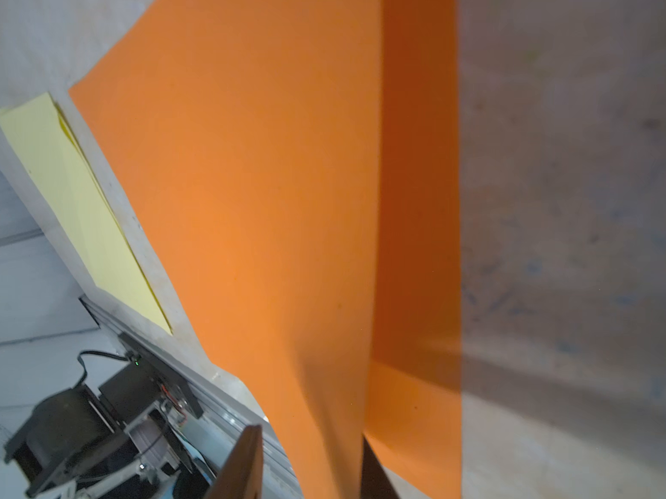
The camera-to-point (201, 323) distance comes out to 194 millimetres.
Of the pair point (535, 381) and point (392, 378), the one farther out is point (392, 378).
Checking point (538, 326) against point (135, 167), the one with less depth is point (538, 326).
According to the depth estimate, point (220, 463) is 457 millimetres from the camera.
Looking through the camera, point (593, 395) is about 68 millimetres away.
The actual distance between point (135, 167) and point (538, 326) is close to 167 millimetres.
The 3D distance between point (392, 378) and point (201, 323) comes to 146 millimetres.
